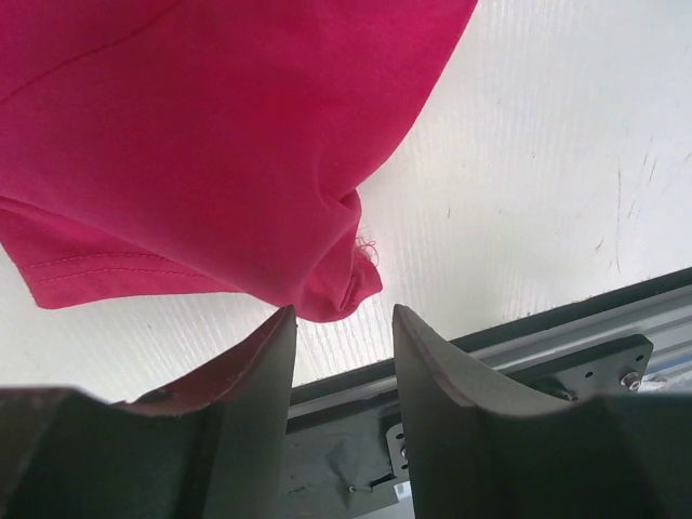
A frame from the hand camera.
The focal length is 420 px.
Work out how far the spot at pixel (245, 167) is from the spot at pixel (374, 57). [inches] No need to be exact. Answer in JSON.
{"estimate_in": 2}
What is the distance between the camera and the spot at pixel (334, 264), in inches? No need to be exact. Answer in JSON.
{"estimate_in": 7}
From the camera, how far is the spot at pixel (178, 355), in inches? No need to be exact. Answer in JSON.
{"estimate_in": 8}
From the viewpoint of this shot, is the spot at pixel (123, 443) under 1 in away? Answer in JSON.
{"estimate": false}
What's the camera depth reading for the spot at pixel (349, 443), in inches? No need to be exact. Answer in JSON.
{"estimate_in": 11}
